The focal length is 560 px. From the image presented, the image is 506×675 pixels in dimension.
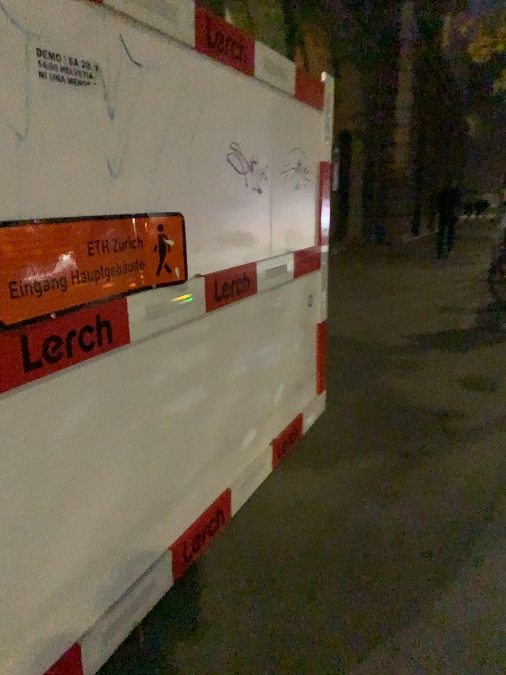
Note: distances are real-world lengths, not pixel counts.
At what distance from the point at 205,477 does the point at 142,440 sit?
0.54 metres

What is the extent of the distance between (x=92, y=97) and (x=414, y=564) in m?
2.04

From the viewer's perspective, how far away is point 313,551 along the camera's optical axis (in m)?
2.32

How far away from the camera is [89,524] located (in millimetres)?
1676

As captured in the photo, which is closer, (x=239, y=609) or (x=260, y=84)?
(x=239, y=609)

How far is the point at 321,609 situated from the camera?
1986mm

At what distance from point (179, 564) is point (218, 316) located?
998 millimetres

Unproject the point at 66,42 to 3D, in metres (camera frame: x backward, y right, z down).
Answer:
(-1.43, -0.48, -0.74)

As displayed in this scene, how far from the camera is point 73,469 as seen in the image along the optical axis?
1.59 metres

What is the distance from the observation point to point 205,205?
2.18m

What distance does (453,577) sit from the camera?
2158mm

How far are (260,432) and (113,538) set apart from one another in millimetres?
1214

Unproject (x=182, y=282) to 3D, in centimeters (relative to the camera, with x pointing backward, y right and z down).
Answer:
(-198, -25, -17)

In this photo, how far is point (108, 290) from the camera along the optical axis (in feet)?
5.21

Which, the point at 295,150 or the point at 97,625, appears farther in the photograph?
the point at 295,150

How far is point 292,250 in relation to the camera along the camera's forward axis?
3145 millimetres

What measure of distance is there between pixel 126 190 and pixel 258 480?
5.49 feet

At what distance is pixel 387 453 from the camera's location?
10.5 feet

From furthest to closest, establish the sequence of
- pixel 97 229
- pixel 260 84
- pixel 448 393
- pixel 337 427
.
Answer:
1. pixel 448 393
2. pixel 337 427
3. pixel 260 84
4. pixel 97 229

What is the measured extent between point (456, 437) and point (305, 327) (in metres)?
1.14

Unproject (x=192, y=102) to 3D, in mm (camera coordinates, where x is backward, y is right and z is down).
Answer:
(-2010, -215, -819)

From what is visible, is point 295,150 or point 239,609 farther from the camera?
point 295,150

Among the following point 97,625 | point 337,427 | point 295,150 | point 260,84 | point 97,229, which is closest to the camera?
point 97,625
